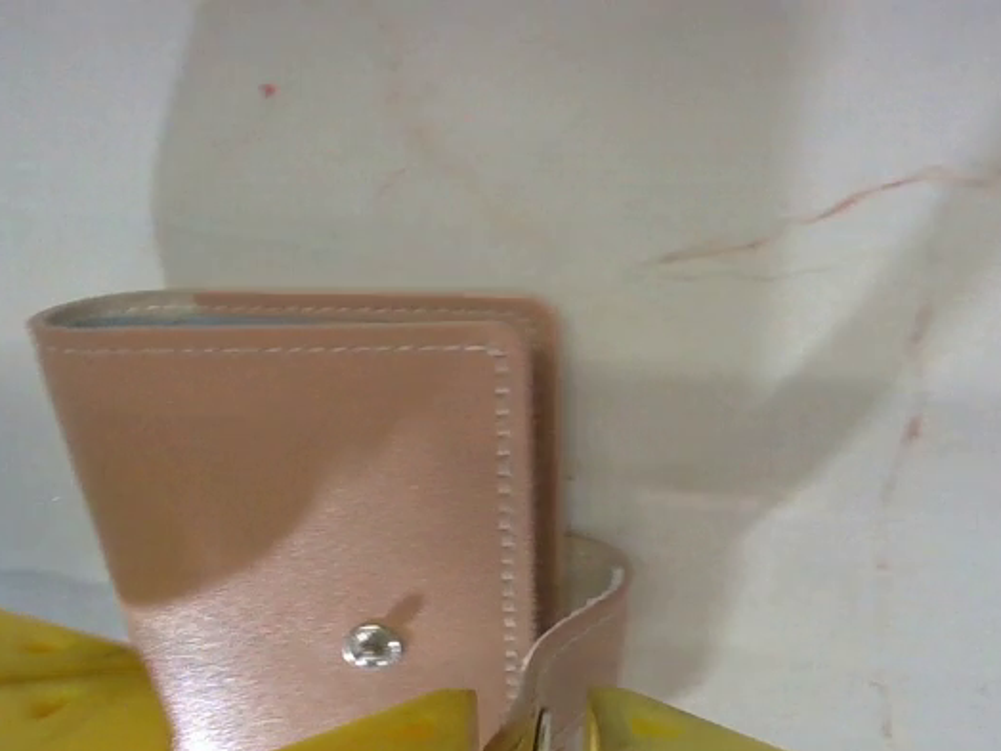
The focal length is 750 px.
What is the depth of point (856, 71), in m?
0.090
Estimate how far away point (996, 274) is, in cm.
9.7
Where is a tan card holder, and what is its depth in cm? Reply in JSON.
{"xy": [319, 476], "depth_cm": 10.7}
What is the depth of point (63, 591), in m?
0.152
